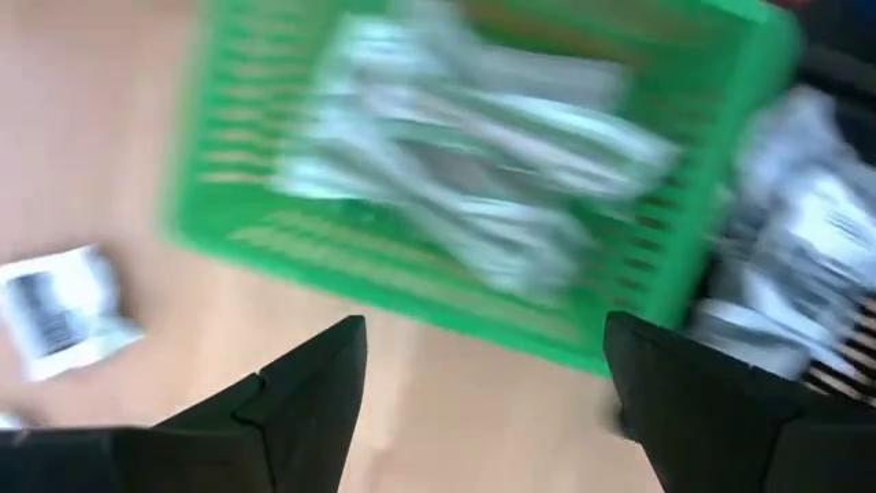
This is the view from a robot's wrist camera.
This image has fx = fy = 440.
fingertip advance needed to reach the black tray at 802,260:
0.046 m
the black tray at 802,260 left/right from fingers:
Right: 0.115 m
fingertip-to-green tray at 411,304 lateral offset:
Left: 0.019 m
